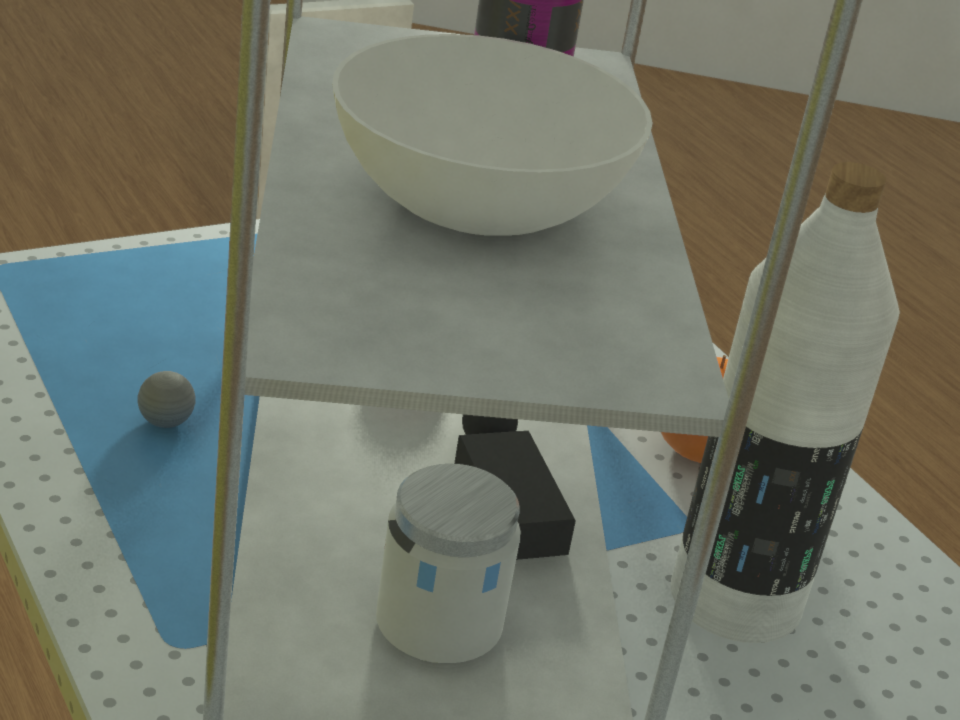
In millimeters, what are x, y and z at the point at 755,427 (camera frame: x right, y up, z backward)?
(162, -40, -943)

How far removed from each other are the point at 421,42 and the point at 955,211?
9.303ft

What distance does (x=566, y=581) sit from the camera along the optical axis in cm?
103.2

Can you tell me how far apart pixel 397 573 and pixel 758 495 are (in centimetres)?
22.1

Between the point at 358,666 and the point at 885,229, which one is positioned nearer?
the point at 358,666

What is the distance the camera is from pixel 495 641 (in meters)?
0.96

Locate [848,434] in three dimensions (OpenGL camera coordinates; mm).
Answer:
(216, -44, -944)

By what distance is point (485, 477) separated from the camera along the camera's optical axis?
3.115ft

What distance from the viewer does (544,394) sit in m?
0.77

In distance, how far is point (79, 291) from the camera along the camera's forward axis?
1261 mm

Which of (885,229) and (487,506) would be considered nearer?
(487,506)

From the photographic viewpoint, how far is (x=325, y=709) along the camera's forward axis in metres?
0.91

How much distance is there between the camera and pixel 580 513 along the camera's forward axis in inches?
43.04

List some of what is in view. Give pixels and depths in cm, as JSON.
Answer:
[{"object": "bowl", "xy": [488, 126], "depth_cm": 97.0}, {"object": "ball", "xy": [166, 399], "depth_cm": 110.3}]

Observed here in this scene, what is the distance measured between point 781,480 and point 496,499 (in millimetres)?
170

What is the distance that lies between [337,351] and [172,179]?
2513 millimetres

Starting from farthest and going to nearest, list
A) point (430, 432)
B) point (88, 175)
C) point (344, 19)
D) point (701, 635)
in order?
point (88, 175) > point (344, 19) > point (430, 432) > point (701, 635)

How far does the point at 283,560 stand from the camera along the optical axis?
39.86 inches
